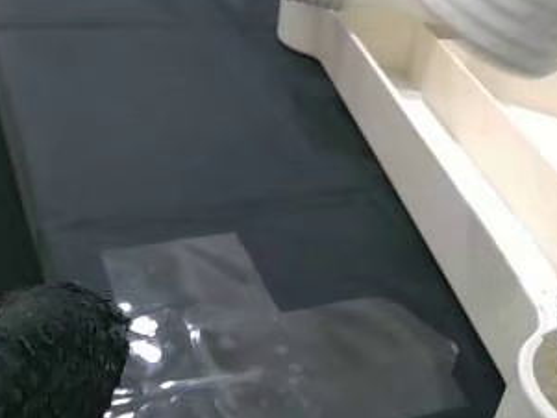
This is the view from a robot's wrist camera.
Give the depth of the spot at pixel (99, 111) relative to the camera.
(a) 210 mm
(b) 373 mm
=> (b)
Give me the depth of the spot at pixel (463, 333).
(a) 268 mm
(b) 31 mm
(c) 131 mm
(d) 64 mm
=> (a)
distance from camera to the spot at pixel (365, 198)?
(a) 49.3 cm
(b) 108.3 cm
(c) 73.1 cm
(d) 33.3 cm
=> (d)
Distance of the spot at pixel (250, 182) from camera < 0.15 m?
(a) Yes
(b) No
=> (b)
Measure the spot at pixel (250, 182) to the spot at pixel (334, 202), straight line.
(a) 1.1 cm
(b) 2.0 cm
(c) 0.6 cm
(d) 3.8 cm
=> (d)
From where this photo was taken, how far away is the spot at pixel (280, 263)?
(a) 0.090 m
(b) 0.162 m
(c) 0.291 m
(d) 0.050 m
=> (c)
